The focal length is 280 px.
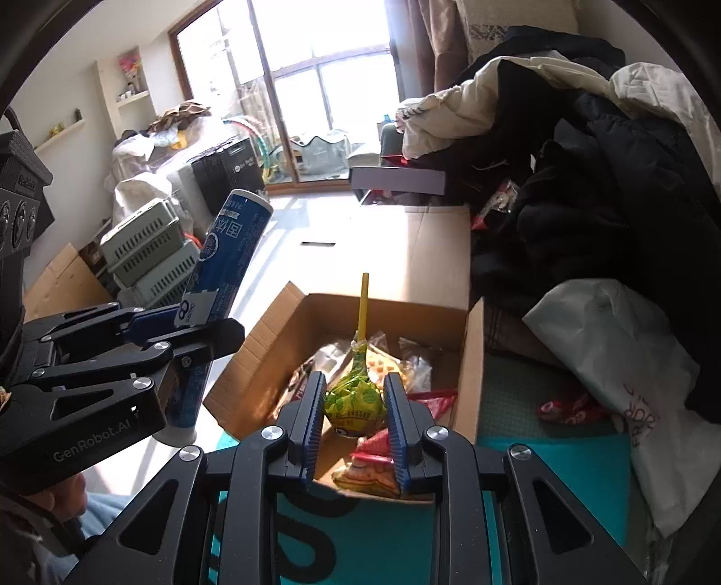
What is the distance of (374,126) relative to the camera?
2394 mm

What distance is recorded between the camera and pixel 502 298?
1.126 feet

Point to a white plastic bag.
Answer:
(618, 360)

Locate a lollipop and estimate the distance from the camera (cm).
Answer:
(354,398), 10.5 cm

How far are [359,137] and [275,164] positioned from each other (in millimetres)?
917

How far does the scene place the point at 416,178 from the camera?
1.870 feet

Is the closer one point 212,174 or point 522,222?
point 522,222

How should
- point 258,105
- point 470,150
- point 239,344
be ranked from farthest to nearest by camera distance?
point 258,105 → point 470,150 → point 239,344

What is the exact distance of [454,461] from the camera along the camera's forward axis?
0.066 meters

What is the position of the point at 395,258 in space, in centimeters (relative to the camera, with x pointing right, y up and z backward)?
(6.1, 7.5, -41.8)

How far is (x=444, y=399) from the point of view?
0.935 feet

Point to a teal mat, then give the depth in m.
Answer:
(554, 459), 0.234 m

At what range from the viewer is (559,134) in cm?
22.4

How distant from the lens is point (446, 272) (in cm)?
37.9

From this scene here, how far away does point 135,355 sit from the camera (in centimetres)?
8.1

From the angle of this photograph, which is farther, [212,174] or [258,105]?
[258,105]

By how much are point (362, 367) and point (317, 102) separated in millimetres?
3193

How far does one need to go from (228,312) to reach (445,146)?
56.8cm

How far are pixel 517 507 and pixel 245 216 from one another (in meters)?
0.159

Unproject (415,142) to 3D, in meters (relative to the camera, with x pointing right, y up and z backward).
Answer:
(0.130, 0.356, -0.513)

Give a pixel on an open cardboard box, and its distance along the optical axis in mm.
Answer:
(473, 360), 258 mm
